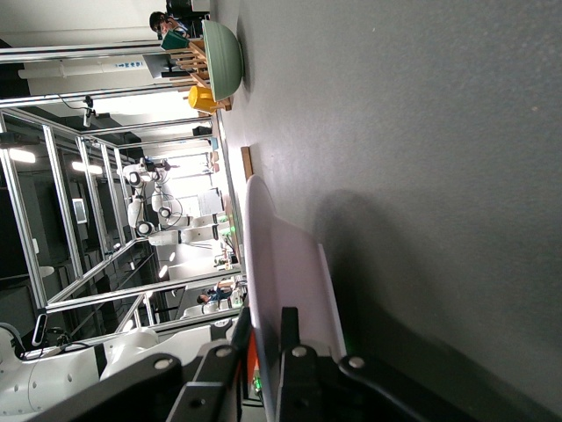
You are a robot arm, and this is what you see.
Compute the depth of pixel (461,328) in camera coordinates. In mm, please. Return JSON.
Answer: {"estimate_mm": 127}
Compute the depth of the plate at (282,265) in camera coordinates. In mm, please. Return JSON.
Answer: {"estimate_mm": 188}
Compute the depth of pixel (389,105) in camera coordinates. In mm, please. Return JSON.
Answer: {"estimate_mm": 152}
